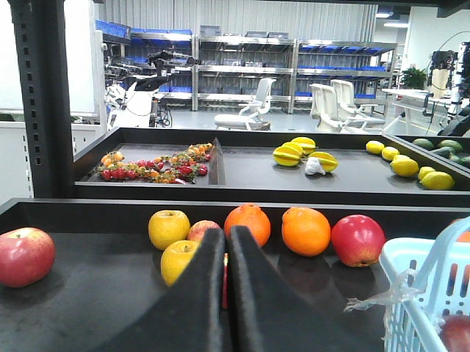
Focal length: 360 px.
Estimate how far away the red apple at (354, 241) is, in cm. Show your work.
True size ≈ 9.2 cm
Opposite edges: (335, 252), (382, 228)
Size in the image = √((382 - 335)² + (252 - 228)²) = 53 px
Depth = focal length · true size / size in the image = 360 · 9.2 / 53 = 62.5 cm
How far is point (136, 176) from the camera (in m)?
1.105
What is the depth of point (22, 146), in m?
1.417
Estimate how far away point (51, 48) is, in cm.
72.6
